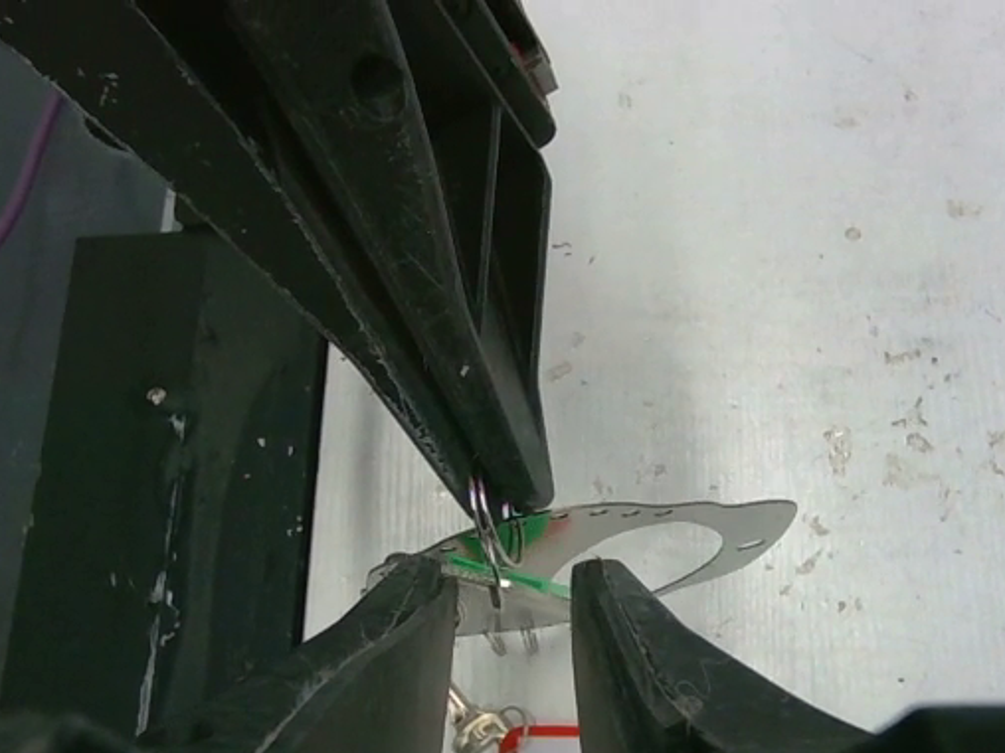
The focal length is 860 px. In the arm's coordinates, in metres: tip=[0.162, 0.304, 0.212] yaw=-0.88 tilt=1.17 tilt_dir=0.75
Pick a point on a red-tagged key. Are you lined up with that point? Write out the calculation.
Red-tagged key: pixel (541, 746)
Going straight down, the gripper lands at: (586, 666)
Gap right in the picture: about -0.019 m
Gap up in the picture: about -0.031 m
Picture right, in the arm's axes = (cos(yaw), sin(yaw)) = (cos(-0.88), sin(-0.88)) = (0.637, -0.771)
Picture up, in the arm's axes = (-sin(yaw), cos(yaw)) = (0.771, 0.637)
Move = gap right * picture right + gap up * picture up = -0.019 * (0.637, -0.771) + (-0.031) * (0.771, 0.637) = (-0.036, -0.005) m
New position = tip + move = (0.162, 0.304) + (-0.036, -0.005) = (0.126, 0.299) m
Length of the move = sqrt((-0.036)^2 + (-0.005)^2) = 0.036 m
Lined up (within 0.02 m)? 0.036 >= 0.02, so no
